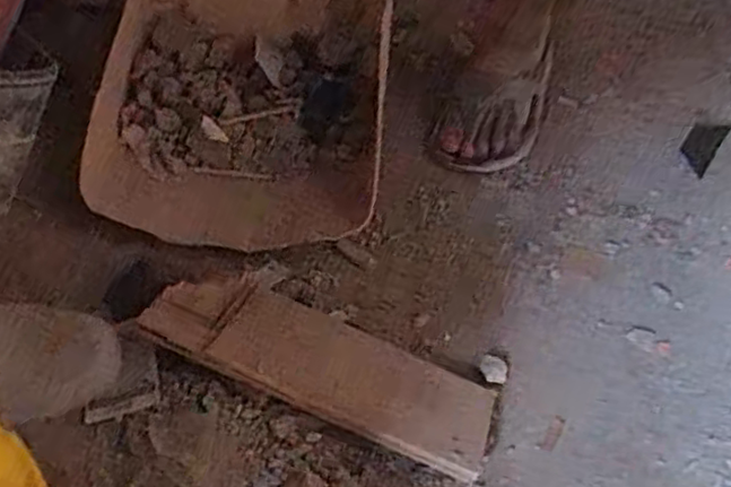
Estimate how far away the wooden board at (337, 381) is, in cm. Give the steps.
Opposite edges: (162, 291), (490, 442)
Actual size ≈ 29.1 cm
Apparent size = √((490 − 162)² + (442 − 291)²) = 361 px
Focal length ≈ 730 px
Distance = focal length × actual size ÷ apparent size = 730 × 29.1 ÷ 361 = 58.8 cm
